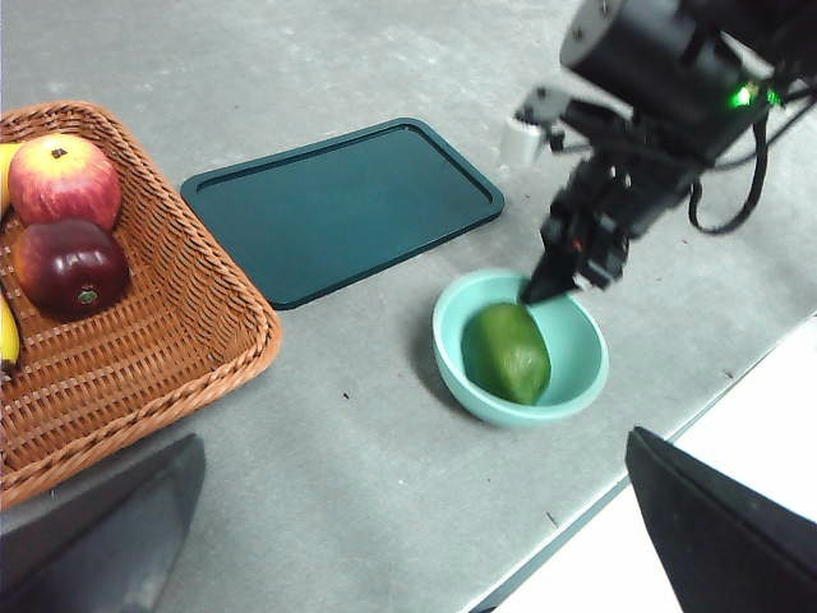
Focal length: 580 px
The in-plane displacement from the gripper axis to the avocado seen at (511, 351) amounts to 2.5 in to the right and 3.8 in down.
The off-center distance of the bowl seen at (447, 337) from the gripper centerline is 0.8 in to the right.
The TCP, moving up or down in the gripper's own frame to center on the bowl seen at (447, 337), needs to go 3.6 in down.
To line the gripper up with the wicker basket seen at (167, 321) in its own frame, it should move 6.9 in to the left and 3.1 in down.
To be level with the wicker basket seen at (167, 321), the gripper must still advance 10.6 in.
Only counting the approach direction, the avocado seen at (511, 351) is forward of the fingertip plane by 10.1 in.
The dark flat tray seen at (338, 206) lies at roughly 20.4 in from the camera.
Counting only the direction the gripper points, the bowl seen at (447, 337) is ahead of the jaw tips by 10.7 in.
